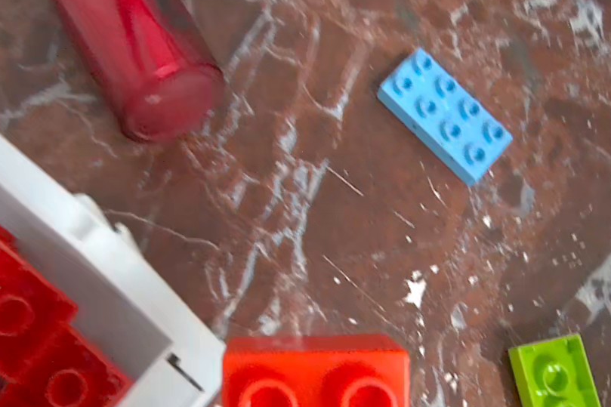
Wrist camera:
To touch the blue brick seen at (423, 96) and then the lime brick seen at (549, 366), should the gripper travel to the left or right?
(A) right
(B) left
Answer:
(A) right
Which side of the blue brick seen at (423, 96) is the lime brick seen at (549, 366) not on, left or right?
(A) right
(B) left
Answer:
(B) left
